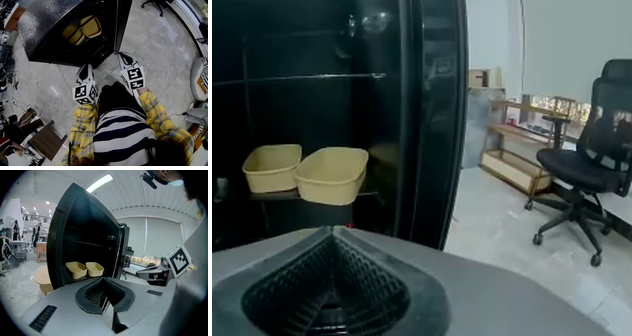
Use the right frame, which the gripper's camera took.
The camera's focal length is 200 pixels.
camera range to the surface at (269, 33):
27.4 cm
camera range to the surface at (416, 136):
23.4 cm
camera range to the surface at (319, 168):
36.4 cm
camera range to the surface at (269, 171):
27.2 cm
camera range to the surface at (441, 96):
20.3 cm
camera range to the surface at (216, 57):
20.0 cm
